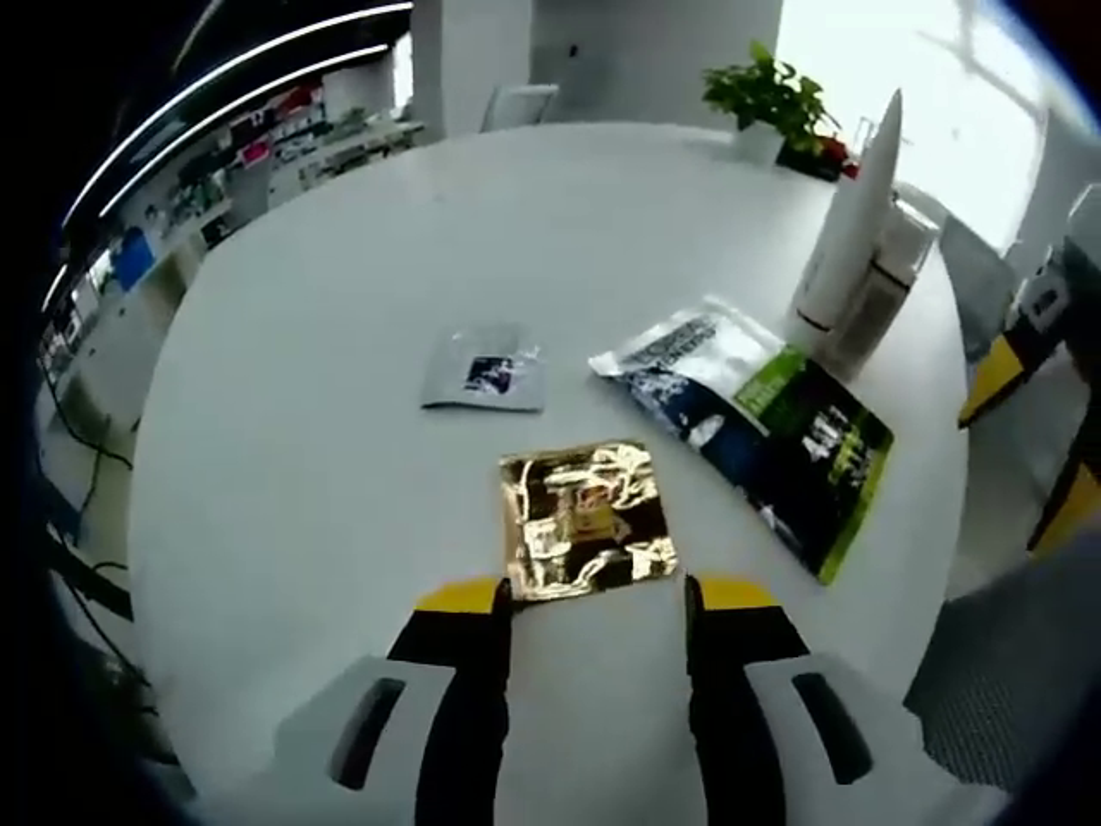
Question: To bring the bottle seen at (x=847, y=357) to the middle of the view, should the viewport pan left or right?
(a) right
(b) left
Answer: a

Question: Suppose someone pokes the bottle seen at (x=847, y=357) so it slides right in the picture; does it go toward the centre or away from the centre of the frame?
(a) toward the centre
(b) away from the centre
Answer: b

